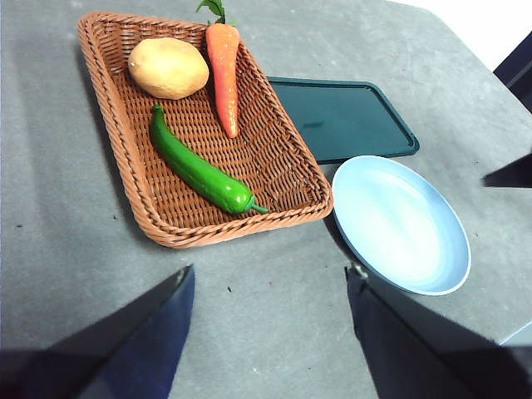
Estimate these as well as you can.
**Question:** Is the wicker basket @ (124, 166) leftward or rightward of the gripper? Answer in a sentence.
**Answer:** To line up with the wicker basket @ (124, 166), the gripper must shift left.

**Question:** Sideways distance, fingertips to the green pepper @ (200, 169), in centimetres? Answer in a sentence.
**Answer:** Measured left/right from the fingertips, the green pepper @ (200, 169) sits 6.9 centimetres left.

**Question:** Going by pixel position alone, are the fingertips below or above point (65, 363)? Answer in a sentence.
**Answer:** In the picture, the fingertips are above point (65, 363).

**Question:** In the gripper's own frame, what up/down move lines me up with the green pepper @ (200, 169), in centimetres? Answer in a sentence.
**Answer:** For the arm to point straight at the green pepper @ (200, 169), its up/down shift in the tool frame is 2.7 centimetres down.

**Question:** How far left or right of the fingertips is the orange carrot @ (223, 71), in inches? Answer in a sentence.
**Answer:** Measured left/right from the fingertips, the orange carrot @ (223, 71) sits 2.3 inches left.

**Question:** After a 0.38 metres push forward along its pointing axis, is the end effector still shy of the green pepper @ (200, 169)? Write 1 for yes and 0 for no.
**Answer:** 0

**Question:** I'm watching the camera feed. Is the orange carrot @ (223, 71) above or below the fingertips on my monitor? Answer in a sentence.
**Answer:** The orange carrot @ (223, 71) appears above the fingertips in the camera image.

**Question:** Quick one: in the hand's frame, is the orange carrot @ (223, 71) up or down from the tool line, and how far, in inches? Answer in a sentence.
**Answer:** For the arm to point straight at the orange carrot @ (223, 71), its up/down shift in gripper coordinates is 2.2 inches up.

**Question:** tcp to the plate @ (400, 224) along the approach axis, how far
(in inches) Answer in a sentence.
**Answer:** The forward offset of the plate @ (400, 224) from the gripper's fingertips along the tool axis is 13.5 inches.

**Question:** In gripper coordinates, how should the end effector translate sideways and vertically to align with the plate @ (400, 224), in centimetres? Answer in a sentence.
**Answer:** The sideways and vertical offset from the gripper's axis to the plate @ (400, 224) is 16.5 centimetres right and 13.1 centimetres down.

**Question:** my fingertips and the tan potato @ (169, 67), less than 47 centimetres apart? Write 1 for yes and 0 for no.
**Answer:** 1

